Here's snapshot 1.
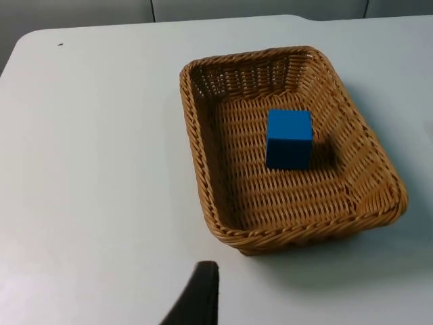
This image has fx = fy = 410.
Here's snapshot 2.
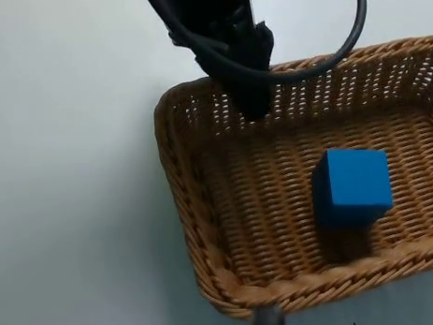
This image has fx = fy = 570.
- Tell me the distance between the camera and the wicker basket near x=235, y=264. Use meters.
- 0.465 m.
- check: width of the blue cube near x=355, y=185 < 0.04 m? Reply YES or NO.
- NO.
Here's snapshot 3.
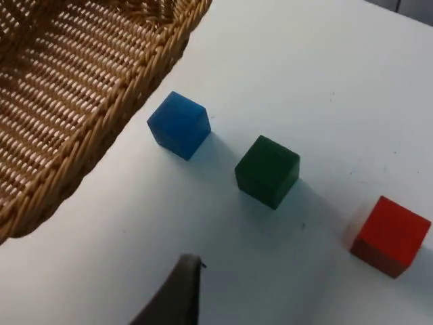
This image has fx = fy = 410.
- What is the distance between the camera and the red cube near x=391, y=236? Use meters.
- 0.363 m.
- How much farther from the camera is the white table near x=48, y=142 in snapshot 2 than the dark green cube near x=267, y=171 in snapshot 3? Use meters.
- 0.081 m.
